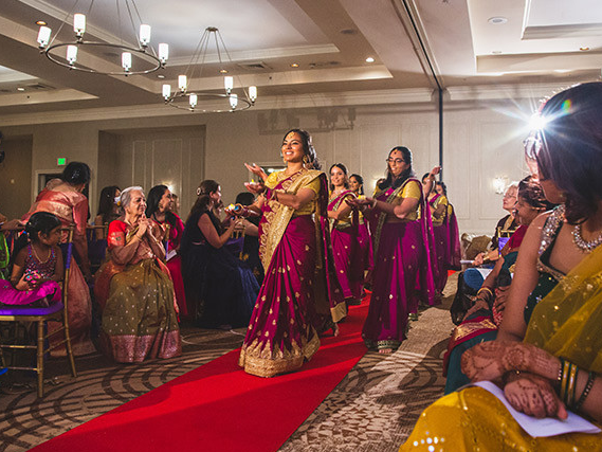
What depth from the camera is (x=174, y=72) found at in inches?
365

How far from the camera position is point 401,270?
152 inches

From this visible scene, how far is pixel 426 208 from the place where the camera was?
4348mm

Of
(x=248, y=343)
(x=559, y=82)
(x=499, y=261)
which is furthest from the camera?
(x=559, y=82)

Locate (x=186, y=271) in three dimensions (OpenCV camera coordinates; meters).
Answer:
(-1.04, 0.41, 4.81)

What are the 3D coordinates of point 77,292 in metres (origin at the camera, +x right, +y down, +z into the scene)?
(-1.57, 0.47, 3.77)

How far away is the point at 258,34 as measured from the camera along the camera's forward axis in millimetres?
7585

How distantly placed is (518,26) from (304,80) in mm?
3912

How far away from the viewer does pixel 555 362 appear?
3.09 ft

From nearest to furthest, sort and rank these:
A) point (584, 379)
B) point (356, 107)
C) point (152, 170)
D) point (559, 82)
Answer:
point (584, 379) → point (559, 82) → point (356, 107) → point (152, 170)

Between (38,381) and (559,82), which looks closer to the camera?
(38,381)

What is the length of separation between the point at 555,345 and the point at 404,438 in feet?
4.55

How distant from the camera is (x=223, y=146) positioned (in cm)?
1111

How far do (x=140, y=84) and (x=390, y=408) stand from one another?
860 centimetres

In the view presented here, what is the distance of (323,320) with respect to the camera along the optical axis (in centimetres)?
423

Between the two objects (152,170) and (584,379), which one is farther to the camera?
(152,170)

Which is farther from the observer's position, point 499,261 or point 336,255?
point 336,255

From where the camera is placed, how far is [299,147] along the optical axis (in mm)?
3512

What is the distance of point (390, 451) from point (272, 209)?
5.89 feet

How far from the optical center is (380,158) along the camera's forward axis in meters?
10.1

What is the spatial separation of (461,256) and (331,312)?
17.8 feet

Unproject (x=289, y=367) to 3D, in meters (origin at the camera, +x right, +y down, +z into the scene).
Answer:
(-0.07, 0.87, 3.18)

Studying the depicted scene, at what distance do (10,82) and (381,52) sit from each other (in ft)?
24.4
